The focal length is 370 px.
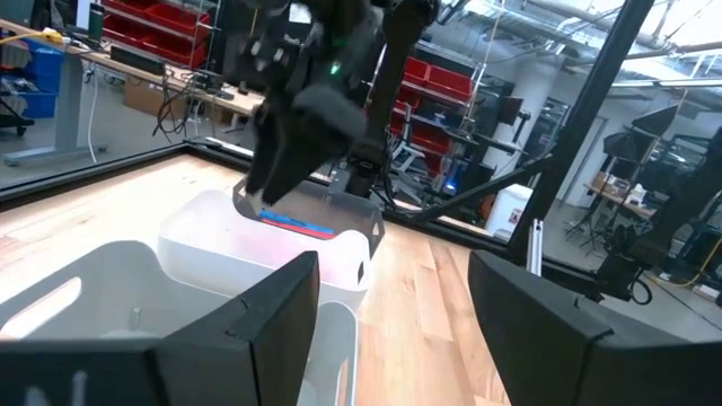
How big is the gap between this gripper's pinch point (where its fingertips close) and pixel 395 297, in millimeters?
396

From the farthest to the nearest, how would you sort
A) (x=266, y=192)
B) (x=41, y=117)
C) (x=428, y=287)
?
(x=41, y=117)
(x=428, y=287)
(x=266, y=192)

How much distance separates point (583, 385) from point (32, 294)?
0.890 ft

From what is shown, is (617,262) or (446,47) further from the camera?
(446,47)

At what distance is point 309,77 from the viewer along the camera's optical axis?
1.032 ft

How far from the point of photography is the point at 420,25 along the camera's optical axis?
58.4 cm

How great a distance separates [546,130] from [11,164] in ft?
17.11

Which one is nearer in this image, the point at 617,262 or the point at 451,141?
the point at 617,262

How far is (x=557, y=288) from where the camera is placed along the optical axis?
0.258 ft

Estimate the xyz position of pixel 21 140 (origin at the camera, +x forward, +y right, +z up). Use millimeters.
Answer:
(2525, -2387, 462)

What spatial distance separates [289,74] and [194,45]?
14.165 feet

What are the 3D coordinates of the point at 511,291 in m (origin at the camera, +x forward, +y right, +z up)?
(0.081, 0.033, -0.019)

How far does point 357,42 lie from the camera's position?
32.4cm

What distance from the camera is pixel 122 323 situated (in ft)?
0.91

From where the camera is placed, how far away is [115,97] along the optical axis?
403.3cm

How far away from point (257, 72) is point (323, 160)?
0.294 feet

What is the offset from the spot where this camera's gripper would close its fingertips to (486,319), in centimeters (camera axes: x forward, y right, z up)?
(-1.6, 2.2, -1.0)

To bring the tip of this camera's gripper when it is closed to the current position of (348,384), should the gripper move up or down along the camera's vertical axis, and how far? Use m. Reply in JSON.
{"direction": "down", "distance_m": 0.100}

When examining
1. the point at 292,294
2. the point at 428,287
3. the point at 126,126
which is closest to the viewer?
the point at 292,294

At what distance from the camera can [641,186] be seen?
475.2 cm

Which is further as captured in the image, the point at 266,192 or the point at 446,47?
the point at 446,47

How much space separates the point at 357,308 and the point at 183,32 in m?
4.45

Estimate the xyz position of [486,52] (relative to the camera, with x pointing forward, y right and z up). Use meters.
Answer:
(4.708, 1.590, 1.998)

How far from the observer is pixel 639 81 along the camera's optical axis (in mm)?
4586

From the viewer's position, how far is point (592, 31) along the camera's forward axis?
4553 millimetres

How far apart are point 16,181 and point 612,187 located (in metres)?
5.59

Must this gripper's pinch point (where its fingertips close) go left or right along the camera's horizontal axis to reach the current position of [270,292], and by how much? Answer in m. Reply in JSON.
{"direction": "left", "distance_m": 0.030}
